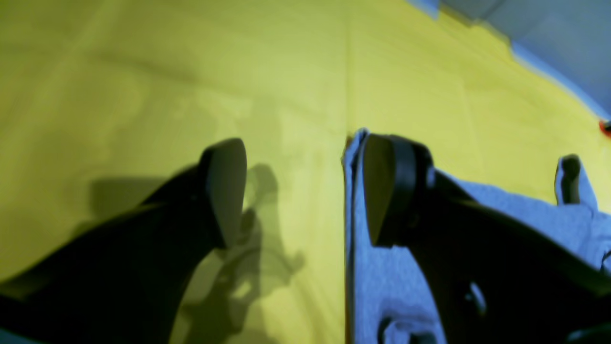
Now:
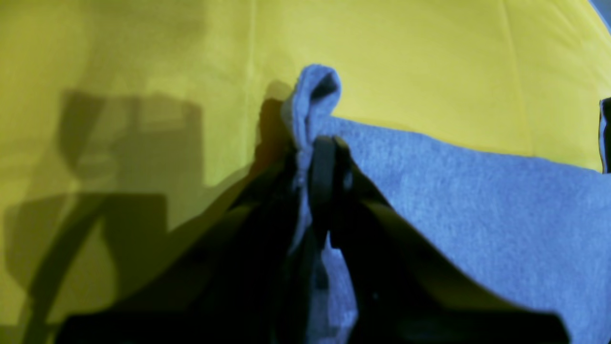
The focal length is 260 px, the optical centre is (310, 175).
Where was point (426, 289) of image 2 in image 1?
on the gripper
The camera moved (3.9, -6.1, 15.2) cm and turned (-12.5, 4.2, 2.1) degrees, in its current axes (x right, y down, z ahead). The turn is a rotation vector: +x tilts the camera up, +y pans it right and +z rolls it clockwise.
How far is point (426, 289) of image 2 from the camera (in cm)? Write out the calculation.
Same point in image 1: it moves with the camera, so can't triangulate
Estimated depth ~ 5.2 cm
